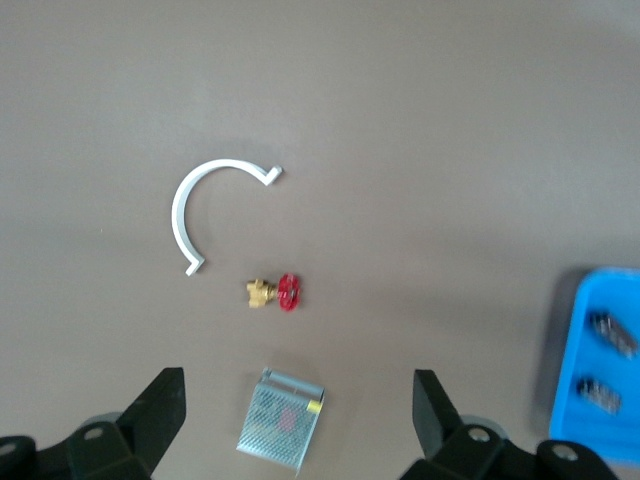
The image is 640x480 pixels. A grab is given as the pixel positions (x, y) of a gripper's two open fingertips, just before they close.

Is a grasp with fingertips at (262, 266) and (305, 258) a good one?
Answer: No

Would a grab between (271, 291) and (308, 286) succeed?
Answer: Yes

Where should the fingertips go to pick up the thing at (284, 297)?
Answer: [[275, 291], [304, 289]]

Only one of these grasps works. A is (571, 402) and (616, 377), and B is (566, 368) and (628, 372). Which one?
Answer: A

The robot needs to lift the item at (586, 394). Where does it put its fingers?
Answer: [[583, 402], [603, 375]]

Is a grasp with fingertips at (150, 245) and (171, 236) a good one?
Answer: No

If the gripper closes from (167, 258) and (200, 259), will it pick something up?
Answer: No

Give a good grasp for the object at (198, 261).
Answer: [[183, 174], [199, 189]]

